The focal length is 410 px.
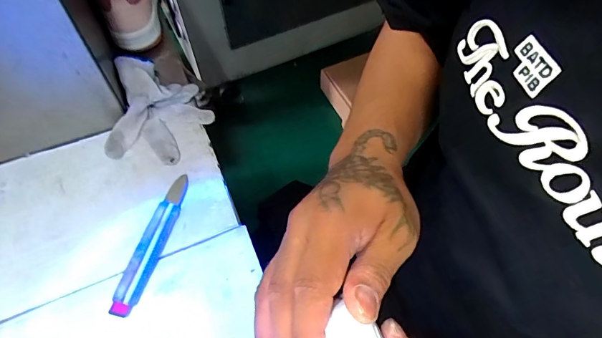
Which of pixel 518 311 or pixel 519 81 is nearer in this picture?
pixel 519 81

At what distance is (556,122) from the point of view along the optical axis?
0.21 m

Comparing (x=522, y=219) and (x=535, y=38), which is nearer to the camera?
(x=535, y=38)

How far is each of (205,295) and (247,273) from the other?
48mm

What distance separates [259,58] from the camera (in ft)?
4.58

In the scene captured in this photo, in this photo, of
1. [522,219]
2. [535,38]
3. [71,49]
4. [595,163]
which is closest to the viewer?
[595,163]

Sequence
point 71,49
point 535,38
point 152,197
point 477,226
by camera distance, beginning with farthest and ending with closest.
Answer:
point 152,197 > point 71,49 > point 477,226 > point 535,38

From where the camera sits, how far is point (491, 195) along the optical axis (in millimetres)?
267

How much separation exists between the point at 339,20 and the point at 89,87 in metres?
1.13

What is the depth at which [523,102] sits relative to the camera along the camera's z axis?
22.3 cm

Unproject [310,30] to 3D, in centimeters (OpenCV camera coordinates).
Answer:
(3.3, -47.7, 141.6)

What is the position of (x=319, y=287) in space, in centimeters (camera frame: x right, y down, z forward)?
(1.0, 6.4, 22.3)

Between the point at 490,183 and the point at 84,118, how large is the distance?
1.523 ft

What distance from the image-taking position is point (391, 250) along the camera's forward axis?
0.815 feet

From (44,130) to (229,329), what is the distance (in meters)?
0.33

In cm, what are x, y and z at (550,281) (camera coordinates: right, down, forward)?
(14.0, 6.3, 23.0)

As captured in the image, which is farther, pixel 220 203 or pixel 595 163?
pixel 220 203

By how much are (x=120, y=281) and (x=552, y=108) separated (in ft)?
1.34

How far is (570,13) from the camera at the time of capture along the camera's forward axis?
0.652 feet

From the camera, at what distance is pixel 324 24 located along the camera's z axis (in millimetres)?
1430

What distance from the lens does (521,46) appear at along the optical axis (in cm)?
22.1

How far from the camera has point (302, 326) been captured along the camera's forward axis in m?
0.22

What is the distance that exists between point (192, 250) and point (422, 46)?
319 millimetres
